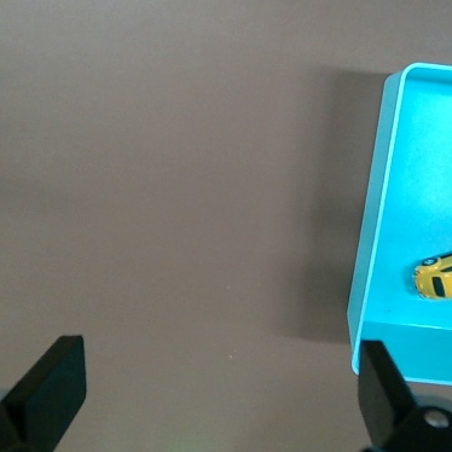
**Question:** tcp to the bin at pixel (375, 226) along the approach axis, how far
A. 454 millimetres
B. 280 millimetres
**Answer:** B. 280 millimetres

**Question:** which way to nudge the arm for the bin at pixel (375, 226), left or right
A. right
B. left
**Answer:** A. right

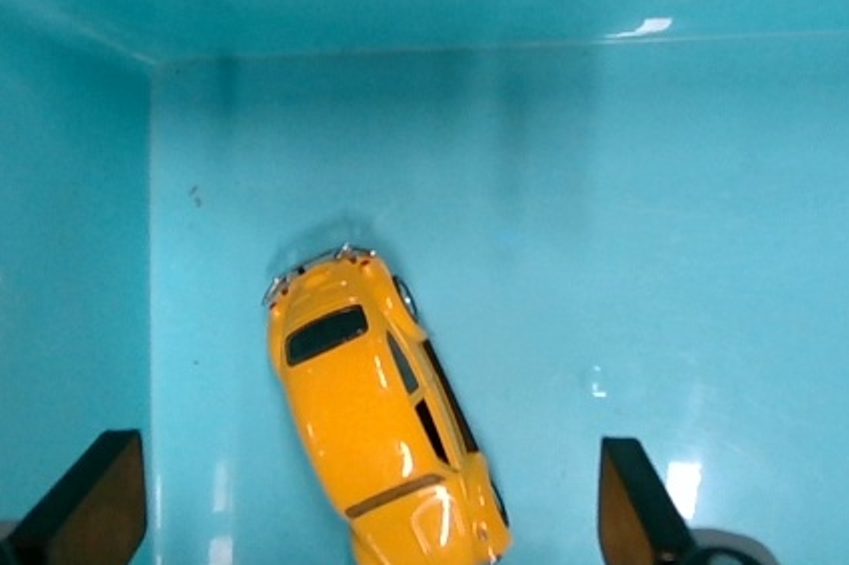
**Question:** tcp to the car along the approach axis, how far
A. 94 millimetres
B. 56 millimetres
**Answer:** B. 56 millimetres

